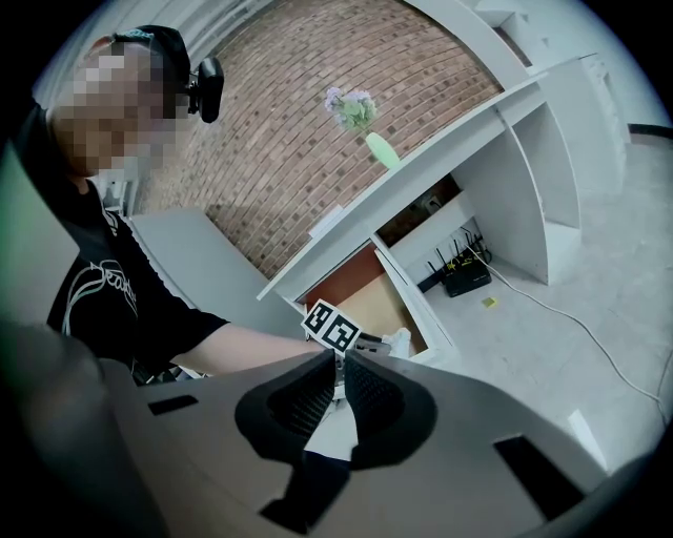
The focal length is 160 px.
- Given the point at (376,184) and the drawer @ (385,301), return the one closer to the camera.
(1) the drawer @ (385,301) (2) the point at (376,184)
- (2)
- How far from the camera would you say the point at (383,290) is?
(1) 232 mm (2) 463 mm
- (2)
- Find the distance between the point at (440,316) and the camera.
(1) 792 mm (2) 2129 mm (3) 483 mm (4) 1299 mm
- (1)
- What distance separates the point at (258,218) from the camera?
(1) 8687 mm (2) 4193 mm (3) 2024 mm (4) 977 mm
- (4)
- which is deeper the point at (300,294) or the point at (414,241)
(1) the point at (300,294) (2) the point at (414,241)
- (2)
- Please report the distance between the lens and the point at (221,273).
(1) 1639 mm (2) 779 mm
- (2)
